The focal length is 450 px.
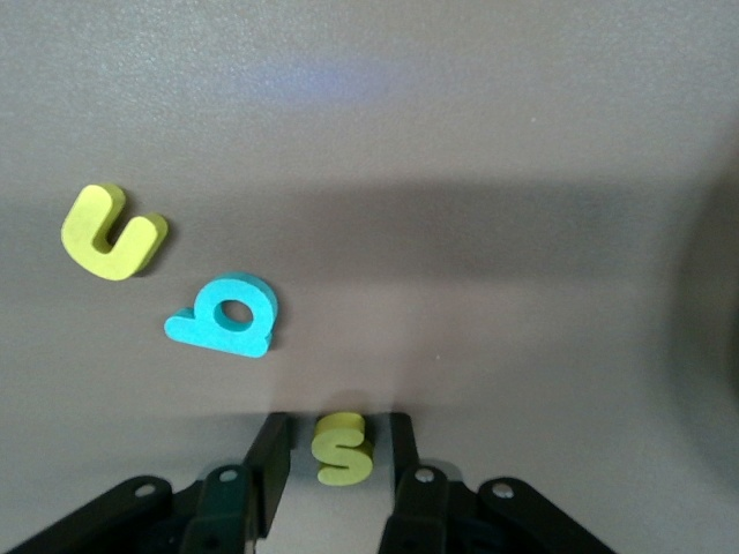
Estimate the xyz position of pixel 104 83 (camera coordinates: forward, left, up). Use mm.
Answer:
(123, 74, 54)

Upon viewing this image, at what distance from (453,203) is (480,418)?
0.076 m

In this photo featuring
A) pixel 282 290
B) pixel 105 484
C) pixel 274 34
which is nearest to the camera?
pixel 274 34

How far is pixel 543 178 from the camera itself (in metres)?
0.131

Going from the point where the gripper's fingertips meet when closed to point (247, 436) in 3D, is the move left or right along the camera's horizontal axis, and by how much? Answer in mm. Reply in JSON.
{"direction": "left", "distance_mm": 33}

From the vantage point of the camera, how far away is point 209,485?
0.113 metres

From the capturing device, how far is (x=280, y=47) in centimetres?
12.0

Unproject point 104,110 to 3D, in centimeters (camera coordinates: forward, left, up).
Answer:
(12.5, 7.5, 4.8)

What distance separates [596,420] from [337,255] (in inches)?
4.22

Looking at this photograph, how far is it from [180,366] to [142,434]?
3.2cm

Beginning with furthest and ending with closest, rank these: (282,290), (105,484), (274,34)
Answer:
(105,484), (282,290), (274,34)

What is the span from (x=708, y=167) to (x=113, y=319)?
0.189 meters

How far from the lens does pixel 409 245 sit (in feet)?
0.449

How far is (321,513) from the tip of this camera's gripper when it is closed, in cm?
3.0

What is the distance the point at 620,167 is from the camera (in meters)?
0.130

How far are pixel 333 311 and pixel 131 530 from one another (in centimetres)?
7.6

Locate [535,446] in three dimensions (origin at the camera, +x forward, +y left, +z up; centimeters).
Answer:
(15.9, -5.8, -6.0)

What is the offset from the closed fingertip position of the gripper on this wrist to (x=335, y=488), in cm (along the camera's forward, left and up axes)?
(0.0, 0.3, -1.8)

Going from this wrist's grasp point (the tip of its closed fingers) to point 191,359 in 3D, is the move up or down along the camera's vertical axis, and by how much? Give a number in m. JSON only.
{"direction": "up", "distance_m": 0.033}

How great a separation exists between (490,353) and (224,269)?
90 mm

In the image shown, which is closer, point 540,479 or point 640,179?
point 640,179

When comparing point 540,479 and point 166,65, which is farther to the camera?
point 540,479

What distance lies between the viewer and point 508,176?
13.1 centimetres

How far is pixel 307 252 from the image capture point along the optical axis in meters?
0.137

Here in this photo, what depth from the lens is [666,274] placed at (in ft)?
0.457

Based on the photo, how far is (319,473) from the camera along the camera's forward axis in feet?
0.505
